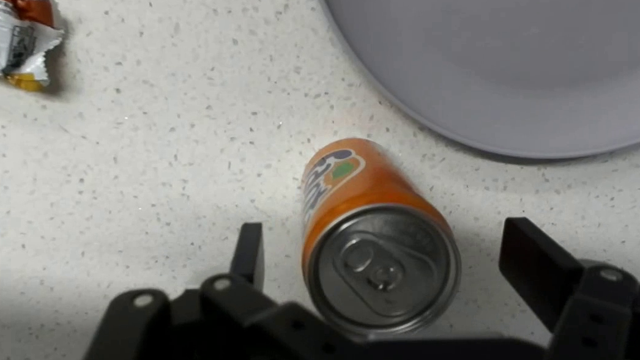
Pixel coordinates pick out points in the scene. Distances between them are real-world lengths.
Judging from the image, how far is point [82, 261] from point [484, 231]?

23.6 cm

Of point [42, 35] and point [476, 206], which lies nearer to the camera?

point [42, 35]

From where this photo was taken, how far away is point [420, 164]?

25.0 cm

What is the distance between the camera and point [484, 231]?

26.4 cm

